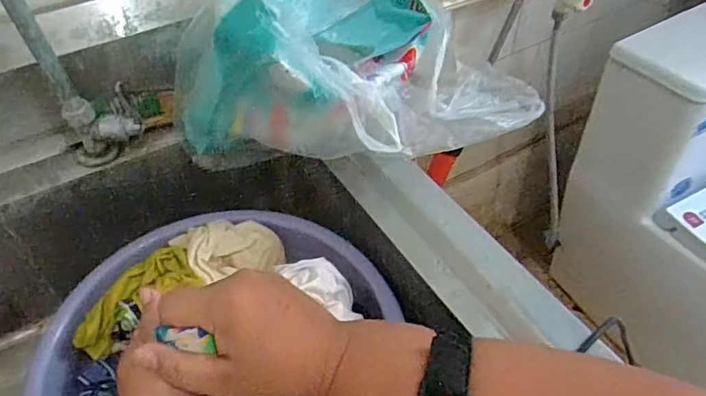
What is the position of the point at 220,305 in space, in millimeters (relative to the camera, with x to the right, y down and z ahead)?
(-76, 61, 302)

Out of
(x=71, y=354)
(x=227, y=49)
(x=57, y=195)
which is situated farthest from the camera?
(x=57, y=195)

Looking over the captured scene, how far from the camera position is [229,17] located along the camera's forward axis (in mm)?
419

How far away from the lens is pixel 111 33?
532mm

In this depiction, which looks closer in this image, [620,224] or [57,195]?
[57,195]

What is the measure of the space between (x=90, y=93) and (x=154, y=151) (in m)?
0.087

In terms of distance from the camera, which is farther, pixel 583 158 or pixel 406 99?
pixel 583 158

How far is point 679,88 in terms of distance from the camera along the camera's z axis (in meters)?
0.797

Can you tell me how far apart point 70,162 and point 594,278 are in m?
1.005

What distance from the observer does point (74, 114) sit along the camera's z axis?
0.507 m

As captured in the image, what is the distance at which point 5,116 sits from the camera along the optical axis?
1.735 feet

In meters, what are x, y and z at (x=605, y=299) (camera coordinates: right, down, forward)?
(0.510, 0.206, 1.140)

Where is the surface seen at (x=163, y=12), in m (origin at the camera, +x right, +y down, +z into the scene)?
(-0.208, -0.204, 0.568)

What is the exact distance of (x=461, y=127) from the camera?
0.547 meters

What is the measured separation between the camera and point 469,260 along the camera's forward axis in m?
0.456

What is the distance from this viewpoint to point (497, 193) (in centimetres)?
129.1

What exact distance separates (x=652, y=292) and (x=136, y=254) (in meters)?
0.908

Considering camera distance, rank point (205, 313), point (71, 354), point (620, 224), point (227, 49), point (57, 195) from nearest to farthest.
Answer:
point (205, 313) < point (227, 49) < point (71, 354) < point (57, 195) < point (620, 224)

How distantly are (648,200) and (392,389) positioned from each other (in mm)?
785

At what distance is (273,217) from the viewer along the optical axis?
1.858 feet

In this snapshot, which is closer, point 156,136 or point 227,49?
point 227,49

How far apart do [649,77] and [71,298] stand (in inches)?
32.68

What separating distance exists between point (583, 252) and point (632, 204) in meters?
0.194
